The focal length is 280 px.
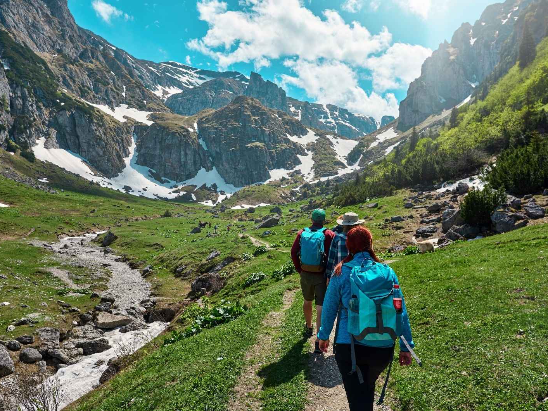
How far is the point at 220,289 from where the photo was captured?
2927cm

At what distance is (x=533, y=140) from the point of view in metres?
50.1

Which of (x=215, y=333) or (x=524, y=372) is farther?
(x=215, y=333)

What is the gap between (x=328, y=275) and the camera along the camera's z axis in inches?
387

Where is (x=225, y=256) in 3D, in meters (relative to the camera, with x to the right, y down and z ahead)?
(-6.79, 7.03, 37.83)

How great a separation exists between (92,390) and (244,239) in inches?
1276

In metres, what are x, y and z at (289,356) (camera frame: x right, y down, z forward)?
(0.57, 5.81, 10.70)

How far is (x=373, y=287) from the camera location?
481 cm

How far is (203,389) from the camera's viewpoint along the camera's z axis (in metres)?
9.50

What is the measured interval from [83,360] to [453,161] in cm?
7793

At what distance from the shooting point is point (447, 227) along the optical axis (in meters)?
31.1

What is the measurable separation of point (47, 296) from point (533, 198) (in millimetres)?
52073

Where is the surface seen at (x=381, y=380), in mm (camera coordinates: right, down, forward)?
(3331, 5477, 8803)

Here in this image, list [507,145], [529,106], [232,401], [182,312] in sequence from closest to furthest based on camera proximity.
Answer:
[232,401] → [182,312] → [507,145] → [529,106]

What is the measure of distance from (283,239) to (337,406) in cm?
3654

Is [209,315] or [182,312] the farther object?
[182,312]

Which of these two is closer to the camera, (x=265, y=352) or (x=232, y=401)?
(x=232, y=401)

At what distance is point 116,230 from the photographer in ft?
243

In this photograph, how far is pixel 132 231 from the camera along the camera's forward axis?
249 ft

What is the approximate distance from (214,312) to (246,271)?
39.9ft

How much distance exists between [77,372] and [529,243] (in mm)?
30847

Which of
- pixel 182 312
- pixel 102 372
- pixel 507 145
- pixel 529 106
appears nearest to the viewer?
pixel 102 372

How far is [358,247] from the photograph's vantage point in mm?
5706
